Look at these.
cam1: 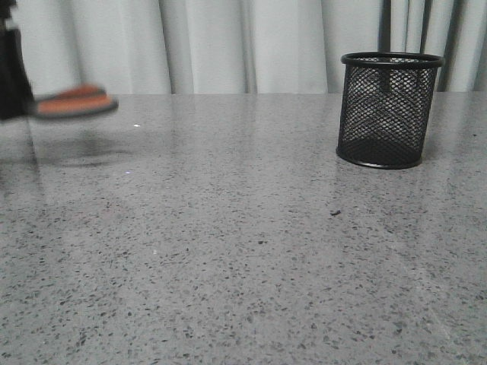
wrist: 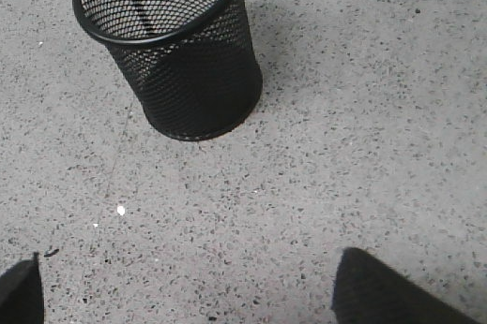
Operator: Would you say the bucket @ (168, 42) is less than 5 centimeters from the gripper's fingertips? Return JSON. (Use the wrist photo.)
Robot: {"value": false}
